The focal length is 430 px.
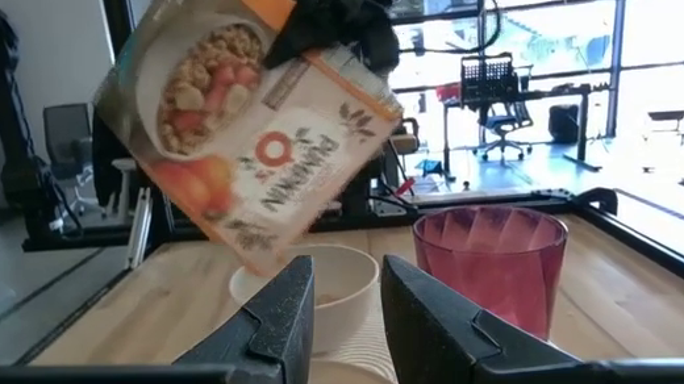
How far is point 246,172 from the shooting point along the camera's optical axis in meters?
0.446

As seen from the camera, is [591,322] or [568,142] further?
[568,142]

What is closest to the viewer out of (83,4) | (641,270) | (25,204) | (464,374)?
(464,374)

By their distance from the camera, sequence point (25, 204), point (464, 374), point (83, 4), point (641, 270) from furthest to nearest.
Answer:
point (83, 4), point (25, 204), point (641, 270), point (464, 374)

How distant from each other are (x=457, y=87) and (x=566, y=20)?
1021 mm

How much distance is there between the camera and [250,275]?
0.457 meters

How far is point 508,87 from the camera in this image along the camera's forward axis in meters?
3.685

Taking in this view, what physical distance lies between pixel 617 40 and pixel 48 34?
4.723 m

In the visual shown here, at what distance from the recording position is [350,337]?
41.5cm

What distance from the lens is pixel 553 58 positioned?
144.87 inches

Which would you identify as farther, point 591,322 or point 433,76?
point 433,76

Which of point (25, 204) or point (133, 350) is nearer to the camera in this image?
point (133, 350)

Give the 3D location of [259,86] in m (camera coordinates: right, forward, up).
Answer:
(-0.087, 0.448, 0.111)

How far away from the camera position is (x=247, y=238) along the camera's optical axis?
1.453 ft

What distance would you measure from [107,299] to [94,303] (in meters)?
0.017

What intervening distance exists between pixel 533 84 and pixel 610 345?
3.725 meters

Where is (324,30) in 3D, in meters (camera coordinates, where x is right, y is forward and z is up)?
(-0.018, 0.428, 0.159)

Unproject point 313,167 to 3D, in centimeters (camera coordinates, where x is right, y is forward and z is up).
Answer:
(-3.0, 43.8, 2.5)

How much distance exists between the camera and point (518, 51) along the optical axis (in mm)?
3667

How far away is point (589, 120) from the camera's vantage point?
12.419 feet

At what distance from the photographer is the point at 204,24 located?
0.450 meters

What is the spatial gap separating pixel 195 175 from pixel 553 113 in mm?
3880

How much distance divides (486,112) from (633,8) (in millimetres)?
1376
